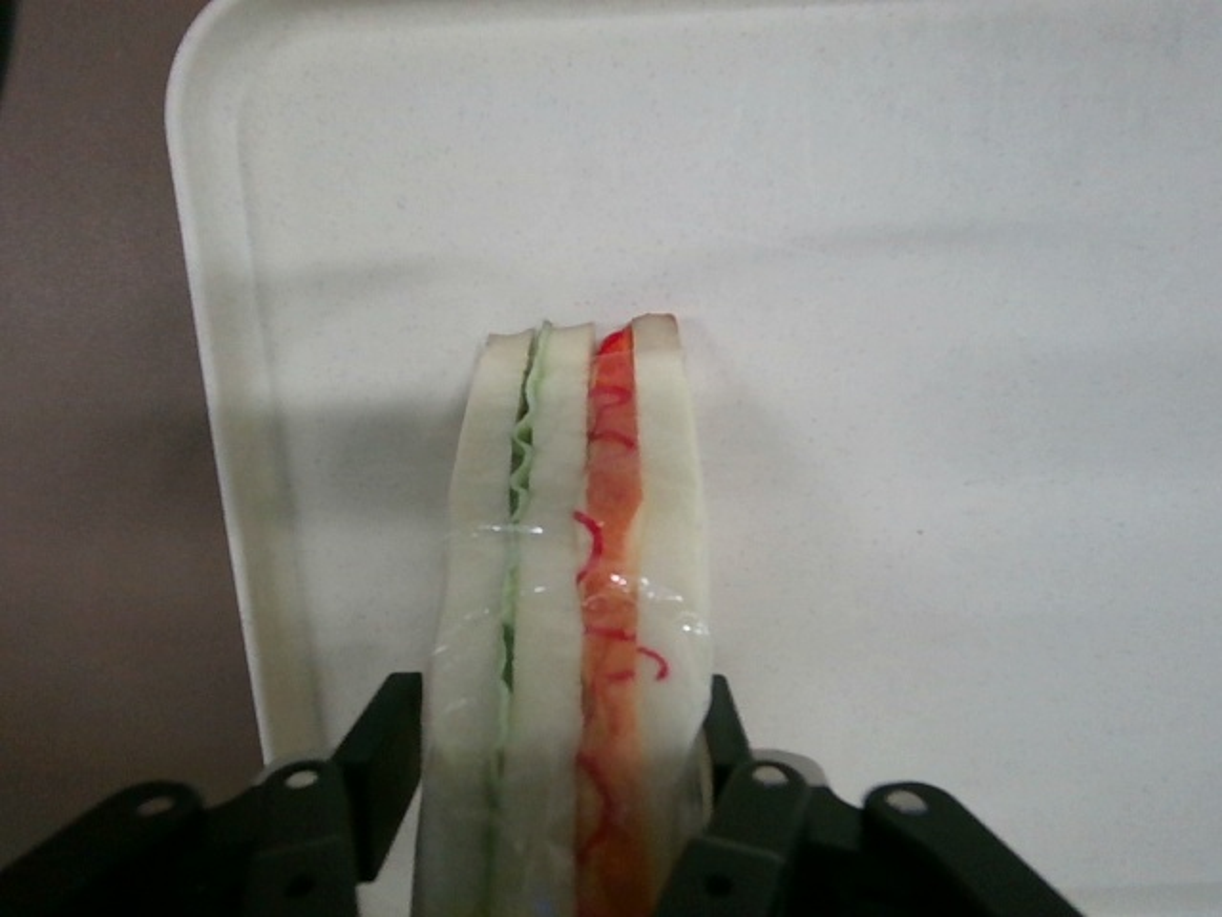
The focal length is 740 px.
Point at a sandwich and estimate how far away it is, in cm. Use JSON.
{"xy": [573, 631], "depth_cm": 13.2}
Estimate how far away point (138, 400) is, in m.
0.191
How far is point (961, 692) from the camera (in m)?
0.203
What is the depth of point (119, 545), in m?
0.198
